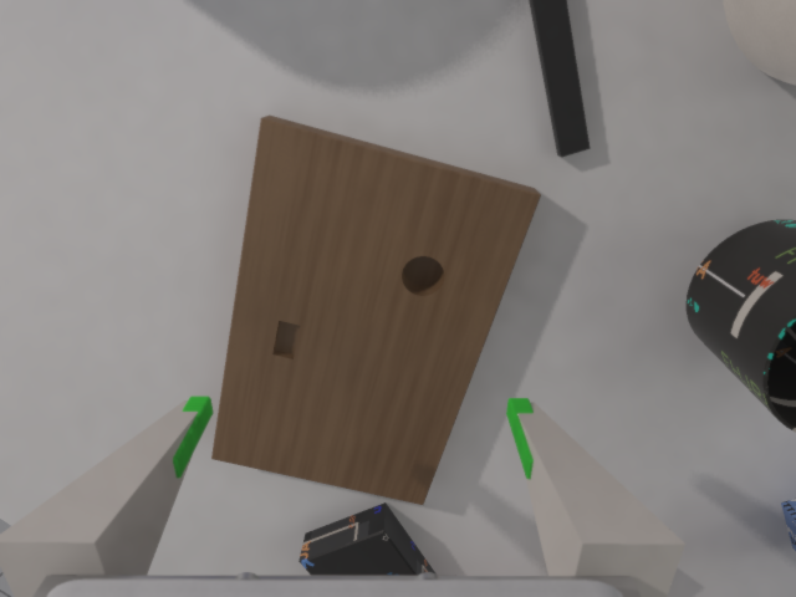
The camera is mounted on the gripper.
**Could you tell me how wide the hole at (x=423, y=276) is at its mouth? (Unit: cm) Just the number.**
1.5

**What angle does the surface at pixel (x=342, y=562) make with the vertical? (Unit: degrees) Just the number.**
90

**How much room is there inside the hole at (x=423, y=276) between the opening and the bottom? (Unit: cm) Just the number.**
1.0

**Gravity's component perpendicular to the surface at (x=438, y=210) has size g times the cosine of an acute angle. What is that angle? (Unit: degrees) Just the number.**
0

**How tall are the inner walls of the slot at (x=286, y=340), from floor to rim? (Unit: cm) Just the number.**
0.4

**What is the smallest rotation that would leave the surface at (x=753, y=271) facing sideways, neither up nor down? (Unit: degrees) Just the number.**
2

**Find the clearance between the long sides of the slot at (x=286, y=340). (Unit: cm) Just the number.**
0.8

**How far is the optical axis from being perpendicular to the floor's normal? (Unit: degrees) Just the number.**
66

